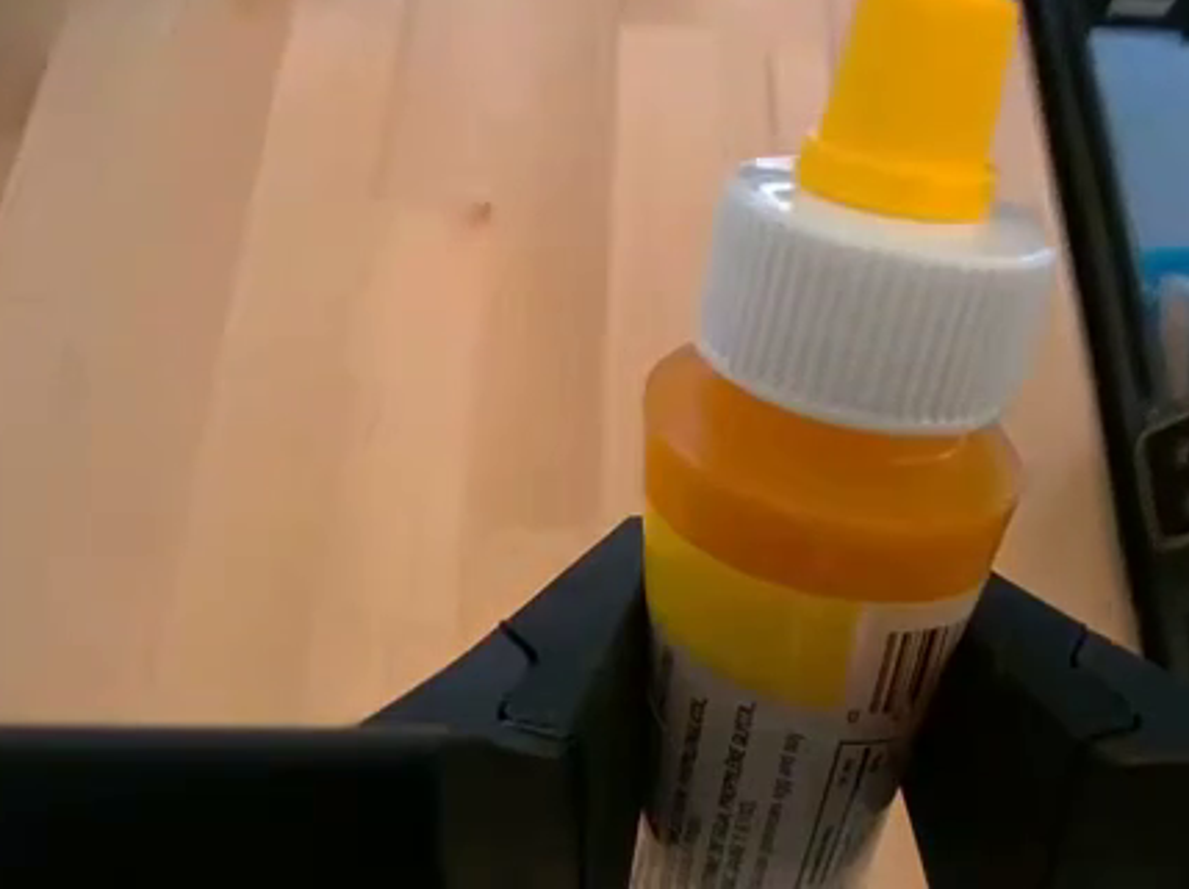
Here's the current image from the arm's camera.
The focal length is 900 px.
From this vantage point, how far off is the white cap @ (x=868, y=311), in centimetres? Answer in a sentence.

The depth of the white cap @ (x=868, y=311) is 6.4 centimetres.

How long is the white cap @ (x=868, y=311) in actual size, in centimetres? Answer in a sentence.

The physical length of the white cap @ (x=868, y=311) comes to roughly 2.5 centimetres.

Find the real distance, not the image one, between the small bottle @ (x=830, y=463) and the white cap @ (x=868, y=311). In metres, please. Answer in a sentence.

Taking depth into account, the small bottle @ (x=830, y=463) and the white cap @ (x=868, y=311) are 0.012 metres apart.

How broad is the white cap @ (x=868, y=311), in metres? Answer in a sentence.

In reality, the white cap @ (x=868, y=311) is 0.015 metres wide.

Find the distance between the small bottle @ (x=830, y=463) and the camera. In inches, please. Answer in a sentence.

The z-distance from the camera to the small bottle @ (x=830, y=463) is 2.7 inches.

